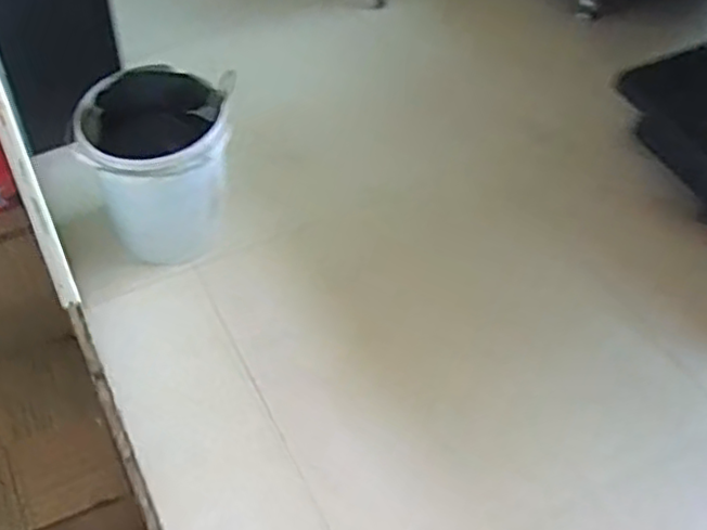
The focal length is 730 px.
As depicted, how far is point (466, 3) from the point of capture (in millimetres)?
2443

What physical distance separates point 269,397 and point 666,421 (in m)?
0.78

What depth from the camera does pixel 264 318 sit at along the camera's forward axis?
63.84 inches

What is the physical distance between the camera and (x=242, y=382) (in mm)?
1493

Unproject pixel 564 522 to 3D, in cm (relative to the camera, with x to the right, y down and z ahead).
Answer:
(36.8, 46.8, 140.0)

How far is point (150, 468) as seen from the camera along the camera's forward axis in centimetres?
128.7

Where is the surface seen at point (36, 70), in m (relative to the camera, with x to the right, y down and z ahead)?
(-0.752, -0.462, 1.658)

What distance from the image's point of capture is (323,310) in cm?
169.7

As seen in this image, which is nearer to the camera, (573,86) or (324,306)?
(324,306)

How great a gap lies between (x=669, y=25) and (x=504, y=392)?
133.9cm

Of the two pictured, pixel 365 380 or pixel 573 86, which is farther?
pixel 573 86

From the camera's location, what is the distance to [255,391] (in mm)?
1486

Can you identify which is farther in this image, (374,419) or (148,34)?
(148,34)

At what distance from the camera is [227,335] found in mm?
1552

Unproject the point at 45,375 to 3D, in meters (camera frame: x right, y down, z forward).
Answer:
(-0.405, 0.146, 0.907)

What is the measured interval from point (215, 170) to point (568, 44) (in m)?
1.28

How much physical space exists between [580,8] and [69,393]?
79.77 inches

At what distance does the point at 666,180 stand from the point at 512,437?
0.80m

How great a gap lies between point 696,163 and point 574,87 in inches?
17.15

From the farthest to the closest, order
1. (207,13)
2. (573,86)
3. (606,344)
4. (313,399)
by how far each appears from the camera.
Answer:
(573,86) → (207,13) → (606,344) → (313,399)

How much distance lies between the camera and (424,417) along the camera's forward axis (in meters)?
1.58

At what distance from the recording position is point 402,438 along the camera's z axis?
1.52 m

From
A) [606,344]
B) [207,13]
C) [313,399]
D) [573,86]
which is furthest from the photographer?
[573,86]
